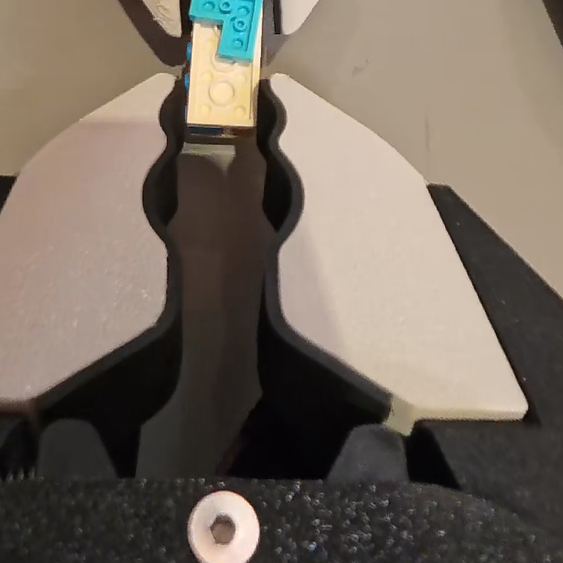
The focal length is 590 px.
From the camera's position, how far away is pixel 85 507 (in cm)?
5.7

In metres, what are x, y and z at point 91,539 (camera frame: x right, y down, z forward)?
(-0.016, 0.020, 0.056)

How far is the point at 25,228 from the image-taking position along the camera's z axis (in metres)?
0.083

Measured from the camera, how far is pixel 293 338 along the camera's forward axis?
0.248 ft

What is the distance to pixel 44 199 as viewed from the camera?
87mm

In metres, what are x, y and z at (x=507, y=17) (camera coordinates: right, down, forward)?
(0.071, -0.083, 0.178)

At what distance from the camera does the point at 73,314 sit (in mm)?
74

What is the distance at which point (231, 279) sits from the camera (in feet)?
0.518

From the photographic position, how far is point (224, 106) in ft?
0.419

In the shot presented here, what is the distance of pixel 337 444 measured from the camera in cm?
8.2

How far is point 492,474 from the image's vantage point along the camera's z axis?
68 mm
